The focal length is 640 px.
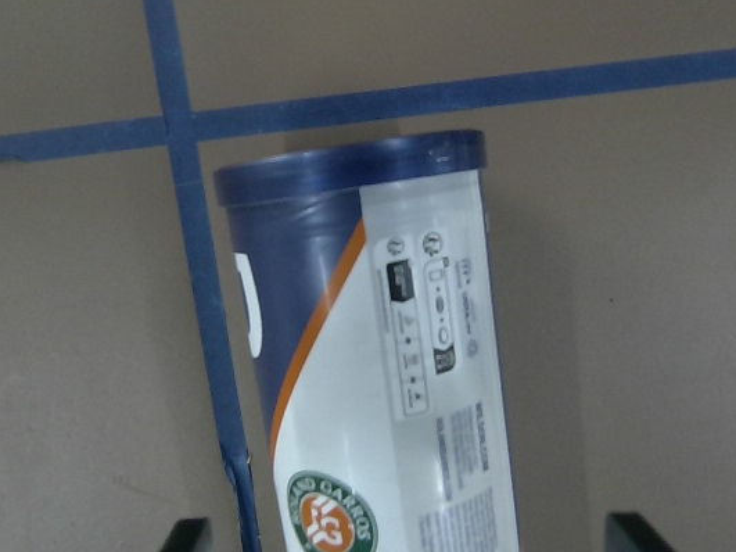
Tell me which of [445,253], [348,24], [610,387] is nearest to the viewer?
[445,253]

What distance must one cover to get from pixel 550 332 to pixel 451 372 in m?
0.086

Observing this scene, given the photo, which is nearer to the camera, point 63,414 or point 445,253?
point 445,253

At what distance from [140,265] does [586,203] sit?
0.159 meters

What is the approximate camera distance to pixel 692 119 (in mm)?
227

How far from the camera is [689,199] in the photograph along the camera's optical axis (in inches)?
9.08

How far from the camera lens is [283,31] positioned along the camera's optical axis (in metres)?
0.217

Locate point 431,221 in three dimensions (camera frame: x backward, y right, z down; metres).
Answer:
(-0.156, 0.015, -0.013)

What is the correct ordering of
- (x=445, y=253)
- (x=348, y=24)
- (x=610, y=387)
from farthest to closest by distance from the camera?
(x=610, y=387), (x=348, y=24), (x=445, y=253)

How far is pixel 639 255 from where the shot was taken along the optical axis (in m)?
0.233

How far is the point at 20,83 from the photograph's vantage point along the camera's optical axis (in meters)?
0.215

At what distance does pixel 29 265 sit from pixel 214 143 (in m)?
0.078

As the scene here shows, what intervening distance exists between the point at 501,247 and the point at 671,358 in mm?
77

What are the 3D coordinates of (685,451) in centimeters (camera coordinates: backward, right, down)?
(-24.3, 12.0, 6.6)

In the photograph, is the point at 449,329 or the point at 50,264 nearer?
the point at 449,329

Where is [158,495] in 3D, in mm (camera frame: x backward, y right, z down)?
(-237, -78, 82)

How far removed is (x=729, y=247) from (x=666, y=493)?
0.095 metres

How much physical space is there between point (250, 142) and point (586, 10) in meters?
0.122

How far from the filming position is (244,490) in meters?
0.238

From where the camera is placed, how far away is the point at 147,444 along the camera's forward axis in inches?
9.21

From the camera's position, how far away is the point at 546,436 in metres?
0.240

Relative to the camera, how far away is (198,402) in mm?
233
